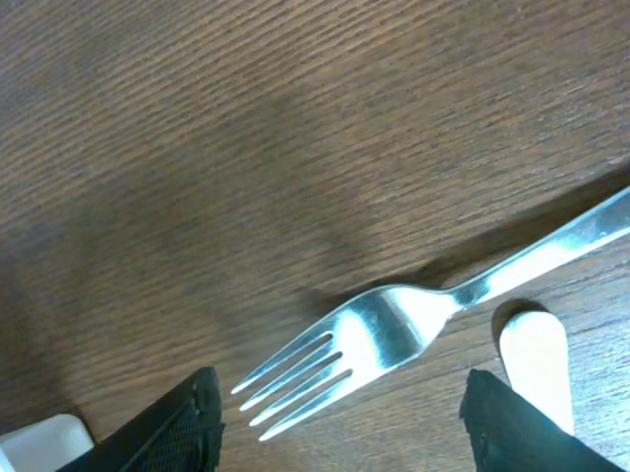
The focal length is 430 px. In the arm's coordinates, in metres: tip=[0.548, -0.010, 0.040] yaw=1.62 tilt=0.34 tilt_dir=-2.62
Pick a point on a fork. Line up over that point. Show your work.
Fork: pixel (377, 332)
Where the gripper would land: (360, 327)
Error right in the image ~ 0.005 m
Error up in the image ~ -0.001 m
Image right, in the arm's axes = (cos(yaw), sin(yaw)) = (cos(1.62), sin(1.62)) = (-0.049, 0.999)
Image up, in the arm's axes = (-sin(yaw), cos(yaw)) = (-0.999, -0.049)
Move = error right * image right + error up * image up = 0.005 * (-0.049, 0.999) + (-0.001) * (-0.999, -0.049) = (0.001, 0.005) m
Target = tip + move = (0.548, -0.010) + (0.001, 0.005) = (0.549, -0.005) m
Distance to move = sqrt(0.001**2 + 0.005**2) = 0.005 m
Lined up to begin with (within 0.02 m)? 0.005 < 0.02, so yes
